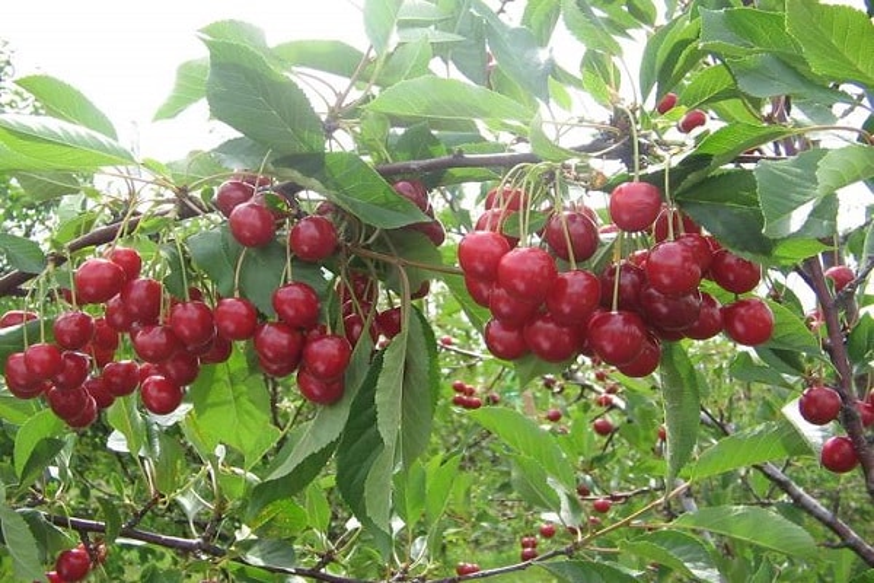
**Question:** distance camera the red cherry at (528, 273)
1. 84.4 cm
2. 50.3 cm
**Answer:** 2.

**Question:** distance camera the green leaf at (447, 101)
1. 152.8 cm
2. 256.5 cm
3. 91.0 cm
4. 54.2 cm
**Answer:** 4.

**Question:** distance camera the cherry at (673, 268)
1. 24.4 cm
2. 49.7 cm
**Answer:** 2.

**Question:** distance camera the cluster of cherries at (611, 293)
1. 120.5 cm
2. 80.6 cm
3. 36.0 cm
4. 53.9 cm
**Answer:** 4.

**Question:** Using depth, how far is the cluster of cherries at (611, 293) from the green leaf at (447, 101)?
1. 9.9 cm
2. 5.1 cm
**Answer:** 1.

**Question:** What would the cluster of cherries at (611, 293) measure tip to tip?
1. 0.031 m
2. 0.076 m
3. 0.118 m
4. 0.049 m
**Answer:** 3.

